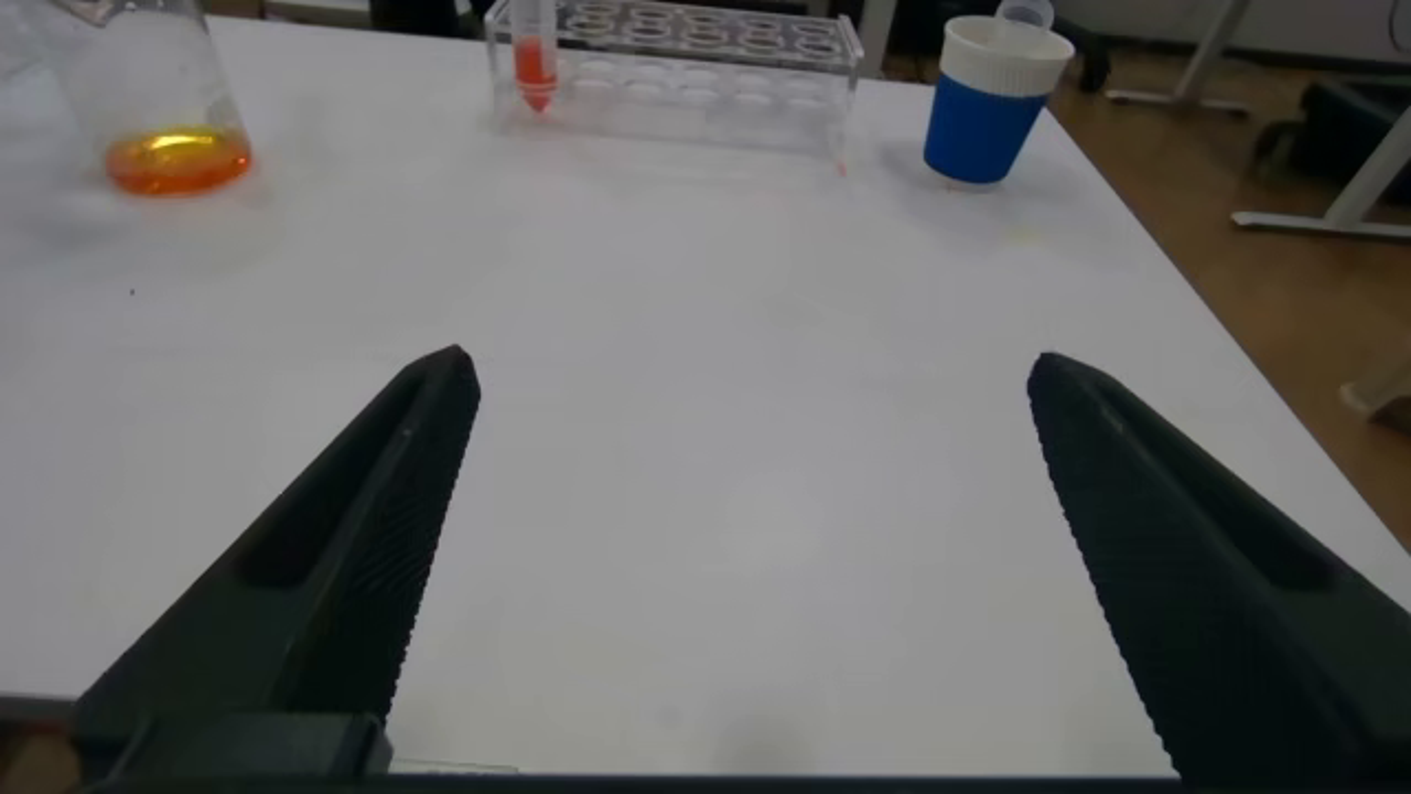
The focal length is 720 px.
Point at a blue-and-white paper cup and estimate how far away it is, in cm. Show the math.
Position in the image: (997, 84)
Edges: (974, 186), (1006, 53)
Apparent size = sqrt((1006 - 974)^2 + (186 - 53)^2) = 137 px
True size: about 8.6 cm
Depth = focal length * true size / apparent size = 720 * 8.6 / 137 = 45.2 cm
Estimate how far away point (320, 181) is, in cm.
43.1
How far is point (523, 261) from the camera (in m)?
0.390
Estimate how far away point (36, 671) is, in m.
0.216
